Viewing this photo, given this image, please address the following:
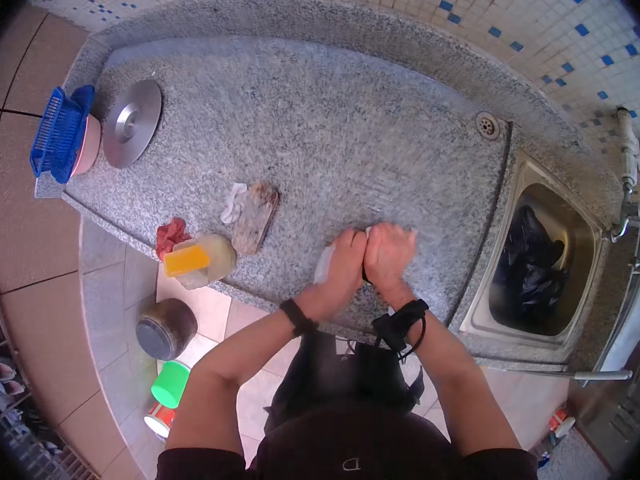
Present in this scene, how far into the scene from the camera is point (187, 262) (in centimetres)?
37.7

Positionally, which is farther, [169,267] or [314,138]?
[314,138]

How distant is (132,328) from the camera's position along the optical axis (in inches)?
49.87

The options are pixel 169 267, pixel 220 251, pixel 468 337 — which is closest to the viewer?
pixel 169 267

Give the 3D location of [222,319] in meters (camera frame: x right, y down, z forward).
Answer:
(-0.639, 0.517, 1.458)

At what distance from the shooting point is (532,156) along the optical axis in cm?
42.1

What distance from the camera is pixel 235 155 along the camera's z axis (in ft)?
1.531

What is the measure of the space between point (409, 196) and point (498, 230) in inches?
8.92

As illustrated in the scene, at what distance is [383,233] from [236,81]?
457 millimetres

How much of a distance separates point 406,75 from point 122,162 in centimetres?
76.0

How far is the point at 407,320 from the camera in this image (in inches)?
14.38

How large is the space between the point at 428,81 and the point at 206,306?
1.567 metres

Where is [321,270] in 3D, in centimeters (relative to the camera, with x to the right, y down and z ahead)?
(0.2, 5.2, 41.5)

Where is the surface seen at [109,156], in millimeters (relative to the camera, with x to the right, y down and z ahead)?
(-631, -244, 497)

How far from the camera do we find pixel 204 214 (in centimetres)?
48.6

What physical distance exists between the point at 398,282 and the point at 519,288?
0.522 metres

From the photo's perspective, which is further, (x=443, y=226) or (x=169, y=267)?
(x=443, y=226)

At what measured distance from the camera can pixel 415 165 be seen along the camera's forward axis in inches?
17.56

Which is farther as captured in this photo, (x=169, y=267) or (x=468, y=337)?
(x=468, y=337)

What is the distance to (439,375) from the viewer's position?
0.979 feet

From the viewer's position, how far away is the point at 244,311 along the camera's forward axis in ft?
4.934

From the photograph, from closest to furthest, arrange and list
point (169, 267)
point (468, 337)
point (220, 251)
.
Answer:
point (169, 267), point (220, 251), point (468, 337)

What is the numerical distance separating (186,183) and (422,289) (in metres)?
0.562
